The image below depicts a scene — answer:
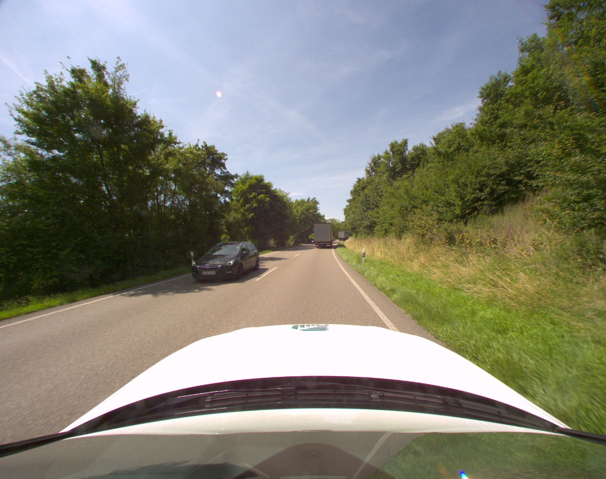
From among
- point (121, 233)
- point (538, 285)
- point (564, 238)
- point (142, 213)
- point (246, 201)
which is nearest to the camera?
point (538, 285)

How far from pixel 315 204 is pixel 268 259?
158 ft

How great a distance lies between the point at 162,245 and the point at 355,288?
12.2 meters

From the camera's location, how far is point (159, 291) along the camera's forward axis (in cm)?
718

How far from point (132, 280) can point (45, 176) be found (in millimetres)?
4475

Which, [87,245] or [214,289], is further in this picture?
[87,245]

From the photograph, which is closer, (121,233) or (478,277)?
(478,277)

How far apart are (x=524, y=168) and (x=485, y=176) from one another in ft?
4.74

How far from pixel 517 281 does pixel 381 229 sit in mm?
21799

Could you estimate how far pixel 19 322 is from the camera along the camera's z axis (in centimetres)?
454

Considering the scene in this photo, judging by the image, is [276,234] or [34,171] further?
[276,234]

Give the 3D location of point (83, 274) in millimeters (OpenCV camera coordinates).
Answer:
(-8270, 1320, 8375)

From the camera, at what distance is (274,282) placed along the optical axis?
812 cm

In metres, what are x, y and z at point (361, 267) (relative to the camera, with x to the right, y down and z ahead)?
(2.52, 1.36, 10.65)

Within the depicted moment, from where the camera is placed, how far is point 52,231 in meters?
7.69

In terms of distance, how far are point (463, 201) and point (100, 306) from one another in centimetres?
1521

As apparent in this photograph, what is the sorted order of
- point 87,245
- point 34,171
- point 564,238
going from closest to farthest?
1. point 564,238
2. point 34,171
3. point 87,245

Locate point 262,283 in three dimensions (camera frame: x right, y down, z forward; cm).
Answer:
(-159, 157, 799)

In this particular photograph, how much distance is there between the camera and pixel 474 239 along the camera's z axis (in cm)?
984

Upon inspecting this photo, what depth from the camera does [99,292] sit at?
270 inches

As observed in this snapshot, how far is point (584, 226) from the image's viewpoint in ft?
18.8

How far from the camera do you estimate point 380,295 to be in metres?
6.15

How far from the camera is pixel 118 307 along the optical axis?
212 inches
